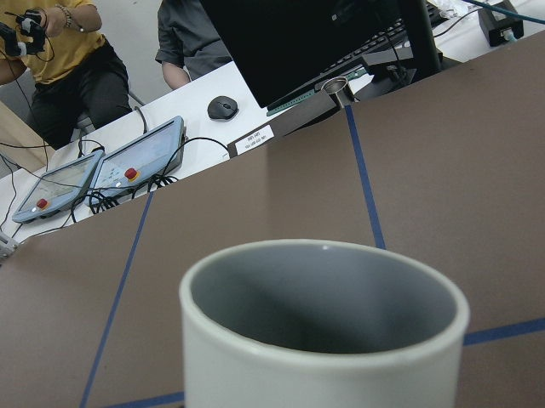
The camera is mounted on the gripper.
> Give the depth of the surface at (286, 258) relative to the camera.
146 mm.
> Give the depth of the surface at (133, 127) relative to the camera.
1328 mm.
> Give the depth of the surface at (415, 47) relative to the camera.
638 mm.
> Give the depth of the cup @ (324, 327) relative to the camera.
153 mm.
> Give the depth of the surface at (267, 98) relative to the camera.
693 mm.
